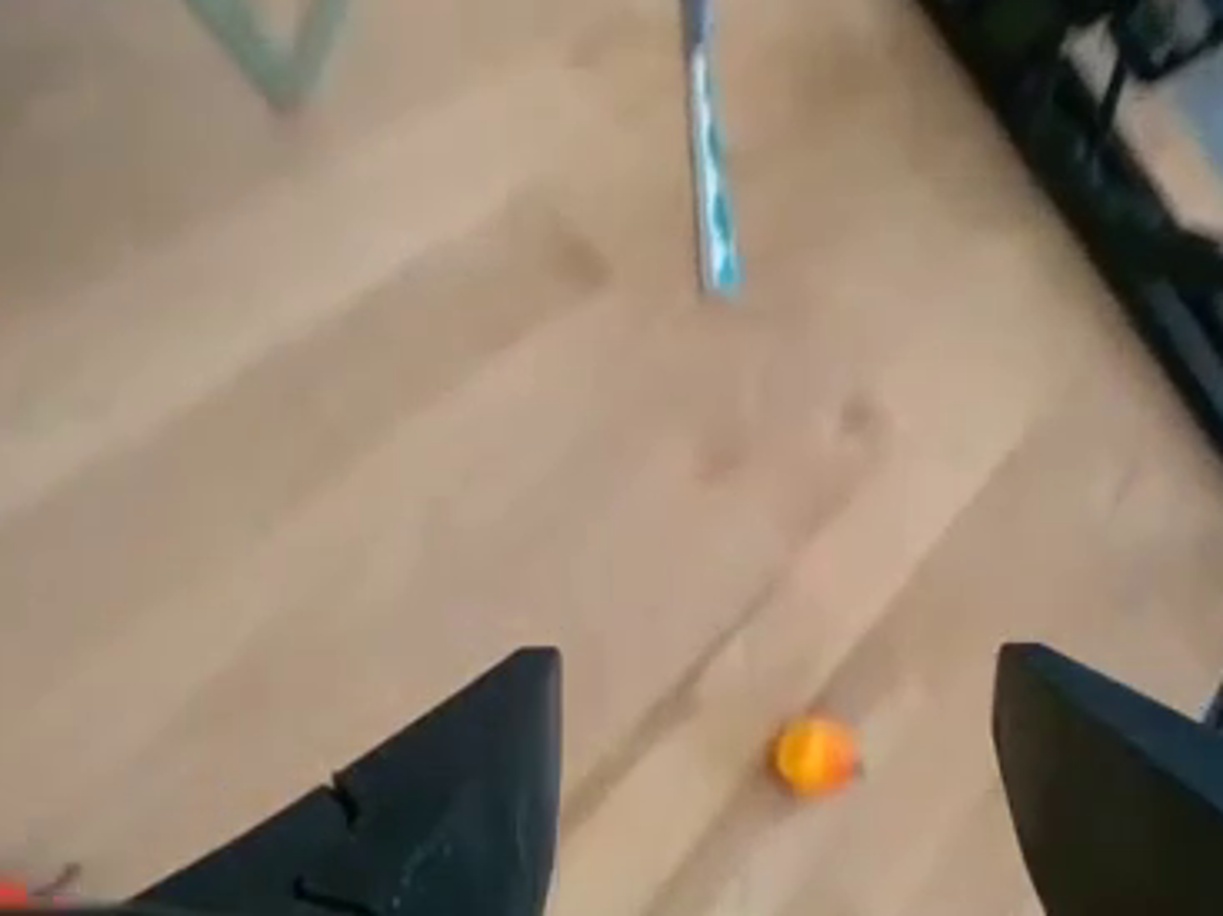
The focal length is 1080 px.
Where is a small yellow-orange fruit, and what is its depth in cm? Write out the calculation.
Location: (818, 747)
Edge pixels: (774, 757), (858, 757)
Apparent size = 858 − 774 = 84 px
True size ≈ 3.3 cm
Distance = focal length × true size / apparent size = 1080 × 3.3 / 84 = 42.4 cm
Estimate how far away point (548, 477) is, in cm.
41.6
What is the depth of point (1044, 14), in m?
0.582
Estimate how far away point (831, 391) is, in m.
0.503
